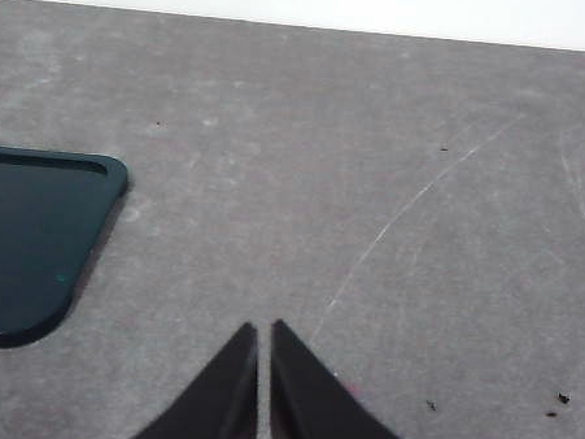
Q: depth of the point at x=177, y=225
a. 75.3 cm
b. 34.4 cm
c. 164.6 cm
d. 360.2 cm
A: b. 34.4 cm
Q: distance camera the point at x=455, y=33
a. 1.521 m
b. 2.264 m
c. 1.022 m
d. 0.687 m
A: d. 0.687 m
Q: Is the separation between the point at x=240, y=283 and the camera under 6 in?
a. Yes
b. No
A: b. No
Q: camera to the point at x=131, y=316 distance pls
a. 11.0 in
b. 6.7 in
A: a. 11.0 in
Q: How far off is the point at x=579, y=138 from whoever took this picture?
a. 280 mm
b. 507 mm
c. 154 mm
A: b. 507 mm
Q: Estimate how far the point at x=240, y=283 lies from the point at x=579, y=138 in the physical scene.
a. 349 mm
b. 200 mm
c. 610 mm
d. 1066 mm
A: a. 349 mm
